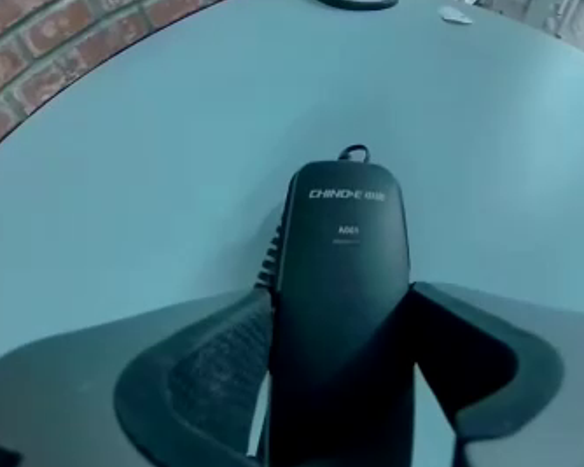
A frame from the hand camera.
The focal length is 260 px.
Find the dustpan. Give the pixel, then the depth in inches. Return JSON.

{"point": null, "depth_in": null}

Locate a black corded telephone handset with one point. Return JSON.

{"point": [340, 322]}

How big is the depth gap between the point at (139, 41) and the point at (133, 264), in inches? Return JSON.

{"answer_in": 5.5}

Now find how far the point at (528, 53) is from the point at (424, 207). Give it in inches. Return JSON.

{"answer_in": 13.0}

